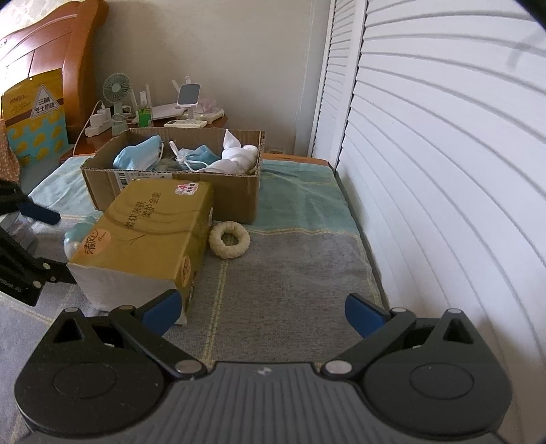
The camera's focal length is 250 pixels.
Q1. Tell me how far into the scene the small fan sits, measured from the camera. In m, please. Don't guess: give "null" if it isn't shown.
A1. 0.621 m from the camera.

Q2. What distance is the cardboard box at (235, 194) from the camera at in m? Don't guess: give "null" if it isn't shown.
A2. Roughly 0.267 m.

Q3. If you measured straight from point (133, 235) to point (138, 287) with a ruler, what would you get in m?
A3. About 0.043 m, straight-line.

Q4. Find a phone stand. Give the pixel, then the depth in m. Don't guess: give "null" if it isn't shown.
A4. (188, 95), 0.663 m

Q5. Camera distance of point (88, 254) in m?
A5. 0.159 m.

